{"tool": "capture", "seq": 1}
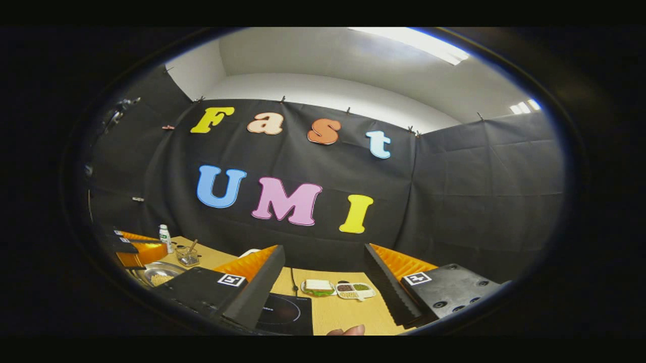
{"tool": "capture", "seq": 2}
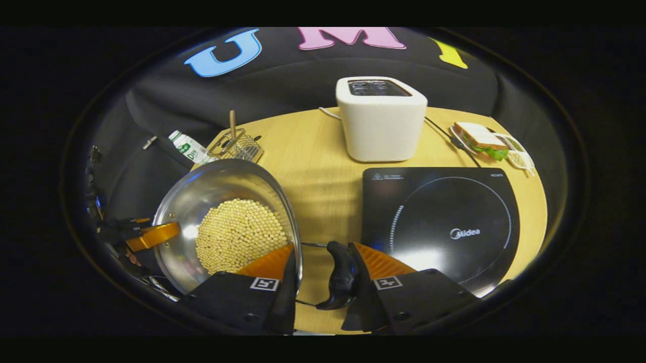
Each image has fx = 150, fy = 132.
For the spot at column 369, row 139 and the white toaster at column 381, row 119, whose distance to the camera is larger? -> the spot at column 369, row 139
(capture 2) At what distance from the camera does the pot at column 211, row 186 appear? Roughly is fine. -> The pot at column 211, row 186 sits about 19 cm away.
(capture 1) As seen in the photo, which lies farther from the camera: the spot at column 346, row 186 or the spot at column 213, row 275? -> The spot at column 346, row 186, I'd say.
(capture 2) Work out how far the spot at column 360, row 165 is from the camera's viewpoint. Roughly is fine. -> It's roughly 29 cm from the lens.
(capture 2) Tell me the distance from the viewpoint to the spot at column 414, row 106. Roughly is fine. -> 13 cm from the camera.
